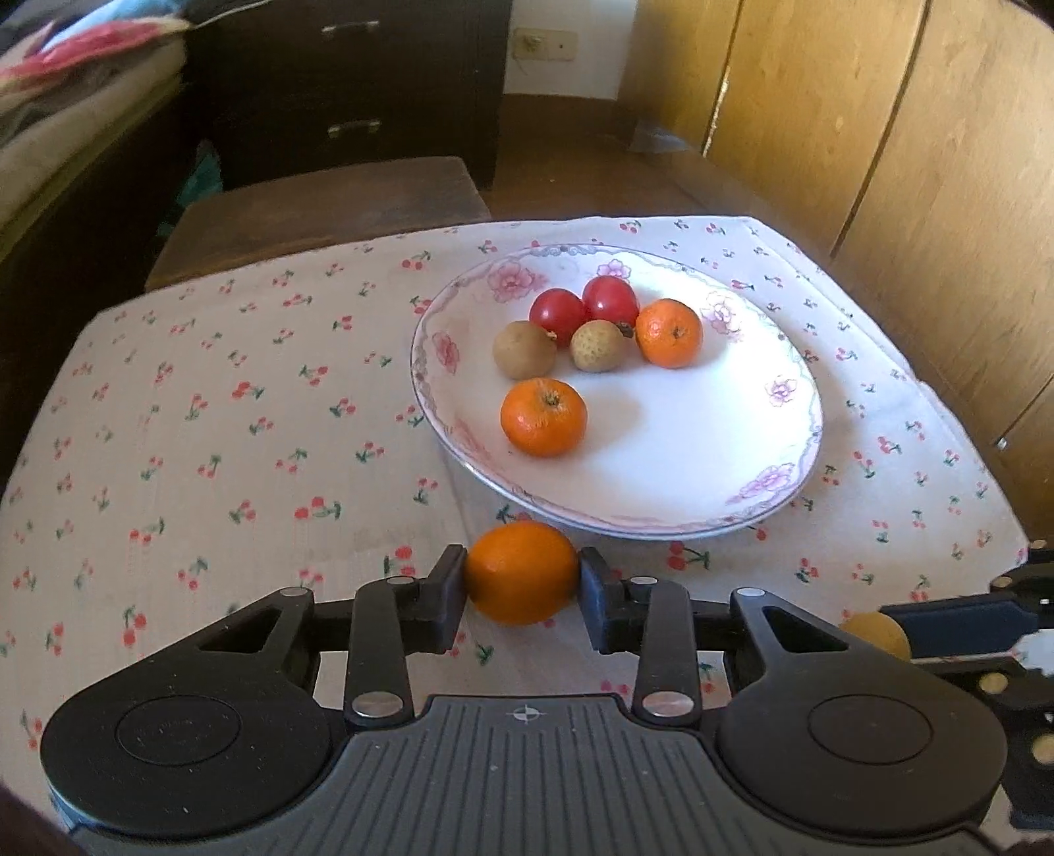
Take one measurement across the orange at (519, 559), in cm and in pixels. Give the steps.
Actual span ≈ 3.0 cm
Opposite edges: (513, 522), (530, 622)
Apparent span = √((530 − 513)² + (622 − 522)²) = 101 px
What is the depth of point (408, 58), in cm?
64.2
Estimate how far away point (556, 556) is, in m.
0.136
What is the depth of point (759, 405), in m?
0.221
